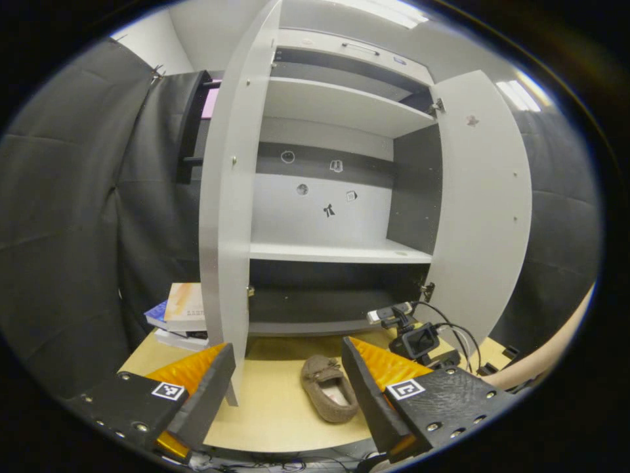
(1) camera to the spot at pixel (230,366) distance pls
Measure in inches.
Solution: 4.6 inches.
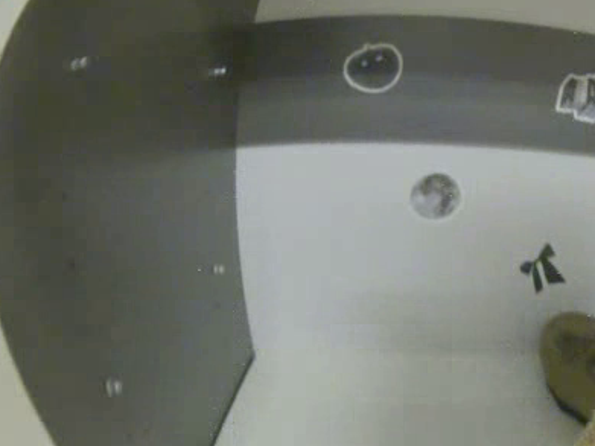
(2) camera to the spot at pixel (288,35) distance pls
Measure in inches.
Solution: 14.8 inches.
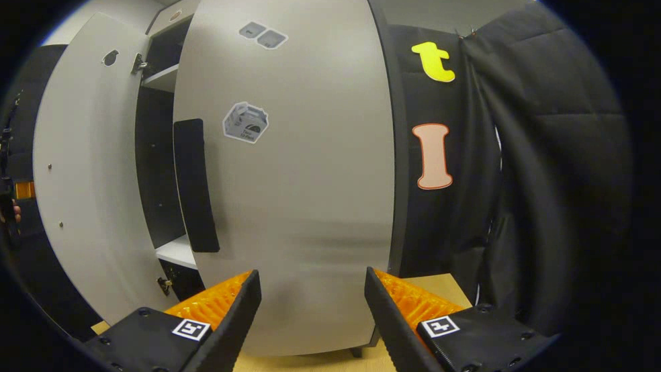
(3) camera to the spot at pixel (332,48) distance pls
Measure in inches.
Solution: 7.8 inches.
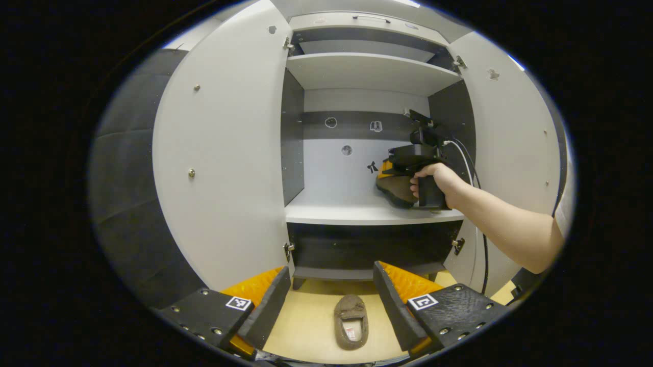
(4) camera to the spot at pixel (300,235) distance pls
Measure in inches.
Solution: 24.8 inches.
